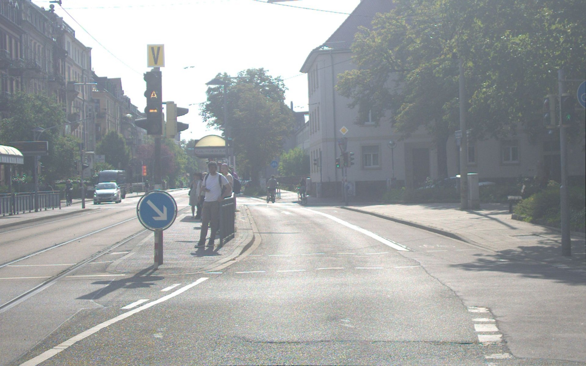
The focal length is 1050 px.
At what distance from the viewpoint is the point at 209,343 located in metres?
9.52

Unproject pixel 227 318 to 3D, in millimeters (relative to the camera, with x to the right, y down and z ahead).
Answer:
(-691, 1496, 11323)

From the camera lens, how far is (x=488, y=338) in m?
9.86

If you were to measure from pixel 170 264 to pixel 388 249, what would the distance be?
6262 millimetres

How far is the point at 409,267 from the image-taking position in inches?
703

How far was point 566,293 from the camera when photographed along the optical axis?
13.4 meters

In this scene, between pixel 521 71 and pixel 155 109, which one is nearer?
pixel 155 109

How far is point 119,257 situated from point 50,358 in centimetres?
1128

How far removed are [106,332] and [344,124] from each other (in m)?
63.5

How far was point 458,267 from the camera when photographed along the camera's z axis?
17.6 m

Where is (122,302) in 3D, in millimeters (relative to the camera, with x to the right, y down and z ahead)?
(-2075, 1508, 12912)

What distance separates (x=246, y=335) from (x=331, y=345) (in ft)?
3.16

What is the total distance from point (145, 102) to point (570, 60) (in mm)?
11834

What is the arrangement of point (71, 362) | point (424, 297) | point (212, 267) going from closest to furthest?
1. point (71, 362)
2. point (424, 297)
3. point (212, 267)

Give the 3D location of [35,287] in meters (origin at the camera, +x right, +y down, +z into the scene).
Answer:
(-3.64, 1.53, 14.91)

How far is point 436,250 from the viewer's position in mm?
22115

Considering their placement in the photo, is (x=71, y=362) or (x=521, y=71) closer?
(x=71, y=362)

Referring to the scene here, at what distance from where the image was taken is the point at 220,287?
14.7 metres

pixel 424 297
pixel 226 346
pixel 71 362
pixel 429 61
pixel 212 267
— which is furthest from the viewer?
pixel 429 61

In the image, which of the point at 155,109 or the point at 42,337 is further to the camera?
the point at 155,109

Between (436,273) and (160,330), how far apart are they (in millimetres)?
6897

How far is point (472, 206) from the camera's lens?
39694mm

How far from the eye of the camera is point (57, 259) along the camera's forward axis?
20.1 m
